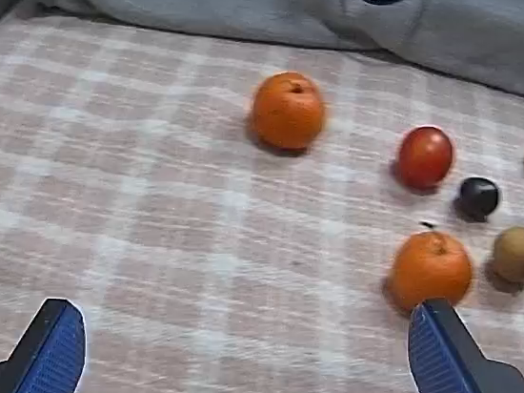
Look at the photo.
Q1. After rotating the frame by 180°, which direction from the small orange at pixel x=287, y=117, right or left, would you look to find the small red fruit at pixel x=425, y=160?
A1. left

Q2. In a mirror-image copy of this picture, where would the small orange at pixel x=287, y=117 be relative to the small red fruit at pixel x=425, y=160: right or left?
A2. right

